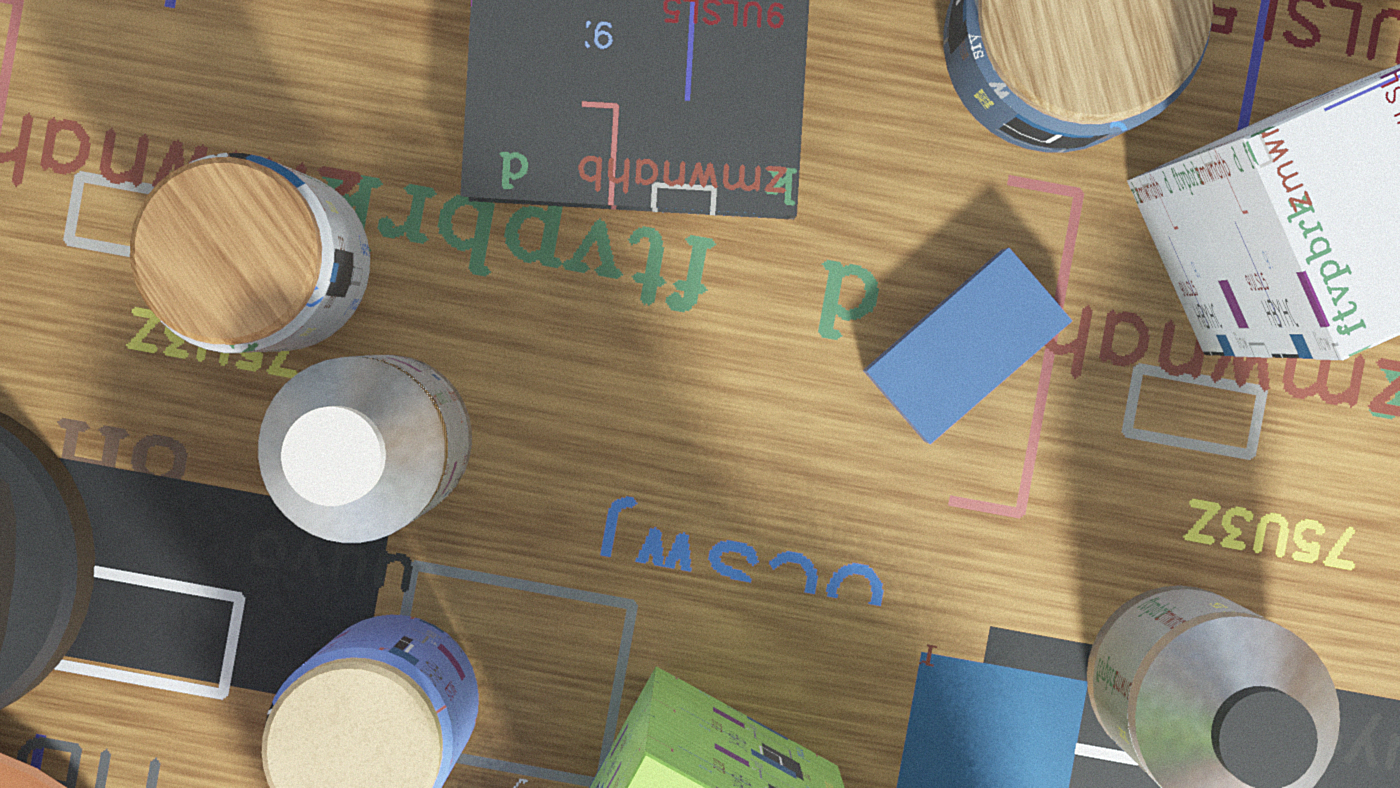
How far is the bottle @ column 1212, row 693 from me, looking through this camera in metres? 0.825 m
Camera-wise, point column 420, row 525 or the box @ column 1288, row 227, which is closer? the box @ column 1288, row 227
Report the depth value at the jar @ column 373, row 710. Use metres. 0.829 m
